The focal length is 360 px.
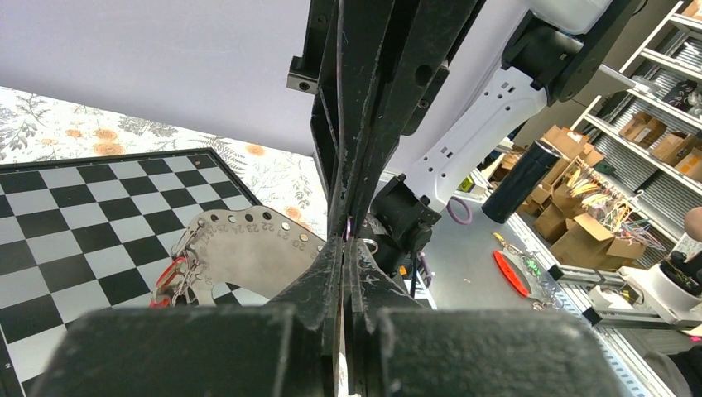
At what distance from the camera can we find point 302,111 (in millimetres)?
715

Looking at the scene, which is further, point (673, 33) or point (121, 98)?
point (673, 33)

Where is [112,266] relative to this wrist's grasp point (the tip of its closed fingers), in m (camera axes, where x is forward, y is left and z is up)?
(0.211, 0.243, -0.047)

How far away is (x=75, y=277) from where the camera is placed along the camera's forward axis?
337 mm

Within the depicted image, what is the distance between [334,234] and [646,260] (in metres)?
3.590

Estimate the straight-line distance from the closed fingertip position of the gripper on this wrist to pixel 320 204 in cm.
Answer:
48.9

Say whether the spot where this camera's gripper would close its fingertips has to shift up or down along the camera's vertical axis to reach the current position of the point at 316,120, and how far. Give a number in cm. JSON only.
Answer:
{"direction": "up", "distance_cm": 6.4}

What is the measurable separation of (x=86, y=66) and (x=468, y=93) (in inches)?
28.63

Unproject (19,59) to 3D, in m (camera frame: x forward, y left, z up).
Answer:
(0.534, 0.504, 0.217)

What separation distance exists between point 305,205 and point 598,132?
434.8 cm

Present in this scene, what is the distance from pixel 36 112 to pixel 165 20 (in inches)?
9.16

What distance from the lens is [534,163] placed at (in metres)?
0.804

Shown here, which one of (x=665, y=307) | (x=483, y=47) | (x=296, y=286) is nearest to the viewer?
(x=296, y=286)

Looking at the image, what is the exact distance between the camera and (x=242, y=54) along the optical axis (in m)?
0.614

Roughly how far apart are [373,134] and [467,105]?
2.453ft

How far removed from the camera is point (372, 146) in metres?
0.148

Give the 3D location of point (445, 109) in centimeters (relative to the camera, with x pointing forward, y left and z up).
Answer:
(81.1, -21.2, 21.2)

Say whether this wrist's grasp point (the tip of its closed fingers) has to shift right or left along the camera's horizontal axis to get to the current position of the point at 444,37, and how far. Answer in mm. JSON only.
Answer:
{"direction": "right", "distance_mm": 36}

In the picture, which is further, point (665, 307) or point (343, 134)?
point (665, 307)

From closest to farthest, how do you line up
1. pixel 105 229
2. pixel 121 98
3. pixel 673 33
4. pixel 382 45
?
pixel 382 45
pixel 105 229
pixel 121 98
pixel 673 33

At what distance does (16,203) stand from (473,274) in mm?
661

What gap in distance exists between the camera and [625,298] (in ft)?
2.718

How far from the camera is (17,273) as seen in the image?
1.046 ft

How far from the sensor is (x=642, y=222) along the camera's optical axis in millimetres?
2927

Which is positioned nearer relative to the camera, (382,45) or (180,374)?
(180,374)

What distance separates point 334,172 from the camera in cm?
17.3

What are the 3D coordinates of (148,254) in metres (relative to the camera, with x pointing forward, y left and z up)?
(0.388, 0.224, -0.057)
